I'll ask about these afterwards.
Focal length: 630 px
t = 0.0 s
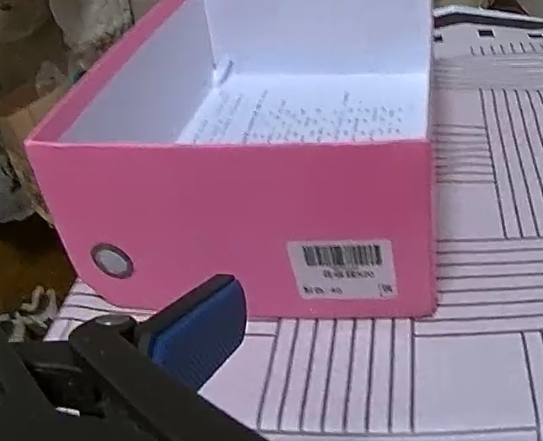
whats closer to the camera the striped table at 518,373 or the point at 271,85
the striped table at 518,373

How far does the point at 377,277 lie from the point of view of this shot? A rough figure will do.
around 0.31 m

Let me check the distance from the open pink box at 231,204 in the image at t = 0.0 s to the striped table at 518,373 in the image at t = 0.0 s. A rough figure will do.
around 0.16 m

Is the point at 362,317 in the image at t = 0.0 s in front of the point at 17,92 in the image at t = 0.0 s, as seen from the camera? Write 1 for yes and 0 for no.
1

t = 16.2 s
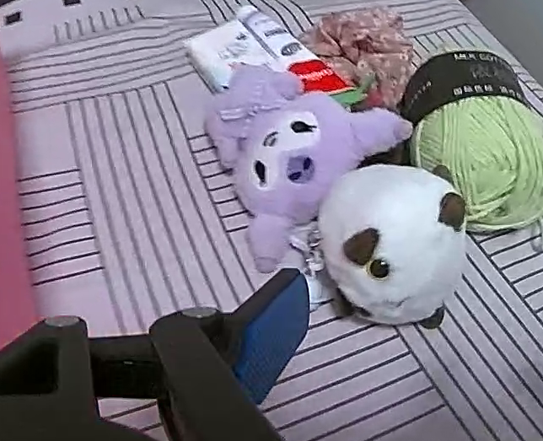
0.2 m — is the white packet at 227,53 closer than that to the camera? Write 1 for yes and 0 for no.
0

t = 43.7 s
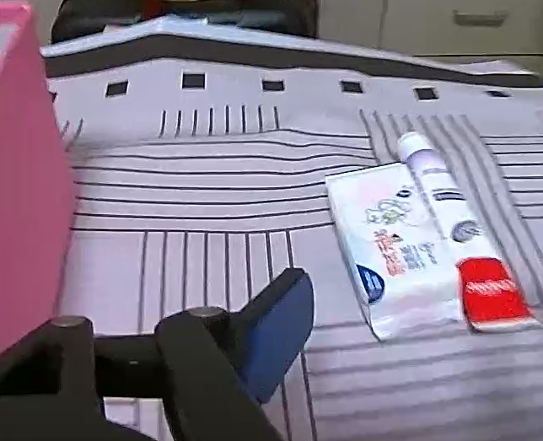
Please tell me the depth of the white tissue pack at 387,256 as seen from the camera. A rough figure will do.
around 0.27 m

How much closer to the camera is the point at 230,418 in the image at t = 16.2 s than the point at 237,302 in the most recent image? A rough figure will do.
0.21 m

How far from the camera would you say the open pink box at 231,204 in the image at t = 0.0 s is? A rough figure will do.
around 0.30 m

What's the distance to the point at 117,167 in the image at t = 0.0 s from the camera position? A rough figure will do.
around 0.30 m

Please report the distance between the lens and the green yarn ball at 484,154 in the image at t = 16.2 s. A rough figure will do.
around 0.31 m

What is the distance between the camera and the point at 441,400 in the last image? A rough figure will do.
around 0.25 m

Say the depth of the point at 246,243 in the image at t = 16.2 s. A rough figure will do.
around 0.35 m

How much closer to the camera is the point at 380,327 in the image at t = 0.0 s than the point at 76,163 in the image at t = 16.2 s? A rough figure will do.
0.05 m

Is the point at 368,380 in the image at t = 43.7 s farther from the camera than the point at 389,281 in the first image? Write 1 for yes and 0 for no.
0

